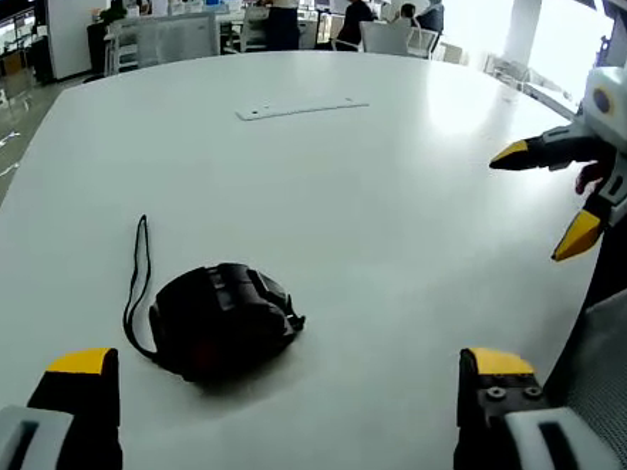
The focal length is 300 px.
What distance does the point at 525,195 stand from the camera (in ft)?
1.498

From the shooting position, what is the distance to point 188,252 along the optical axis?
0.925ft

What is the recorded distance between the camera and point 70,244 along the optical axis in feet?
0.849

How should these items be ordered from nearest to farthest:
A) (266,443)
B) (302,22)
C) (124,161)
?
(266,443) → (124,161) → (302,22)

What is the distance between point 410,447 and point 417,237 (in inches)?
9.07

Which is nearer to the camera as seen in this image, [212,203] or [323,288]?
[323,288]

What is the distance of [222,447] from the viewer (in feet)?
0.534

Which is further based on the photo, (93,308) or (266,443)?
(93,308)

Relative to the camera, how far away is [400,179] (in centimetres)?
42.2

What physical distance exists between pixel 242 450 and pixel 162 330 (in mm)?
101

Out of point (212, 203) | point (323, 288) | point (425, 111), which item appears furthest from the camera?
point (425, 111)

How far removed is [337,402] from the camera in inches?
7.87

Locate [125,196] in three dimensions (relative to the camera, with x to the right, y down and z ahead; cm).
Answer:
(-23.8, -4.6, 32.7)

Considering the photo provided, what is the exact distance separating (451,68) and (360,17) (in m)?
1.901

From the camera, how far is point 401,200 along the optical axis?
0.385m

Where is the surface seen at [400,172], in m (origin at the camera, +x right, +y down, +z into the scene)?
(0.132, -0.093, 0.437)

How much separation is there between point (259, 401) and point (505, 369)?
17.1 centimetres

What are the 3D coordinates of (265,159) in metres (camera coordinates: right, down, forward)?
(-0.069, -0.107, 0.416)

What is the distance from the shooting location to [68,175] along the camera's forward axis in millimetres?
343

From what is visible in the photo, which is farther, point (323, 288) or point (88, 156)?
point (88, 156)

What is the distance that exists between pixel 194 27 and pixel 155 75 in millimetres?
893

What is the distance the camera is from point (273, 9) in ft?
7.770

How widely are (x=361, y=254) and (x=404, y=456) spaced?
20.0 cm
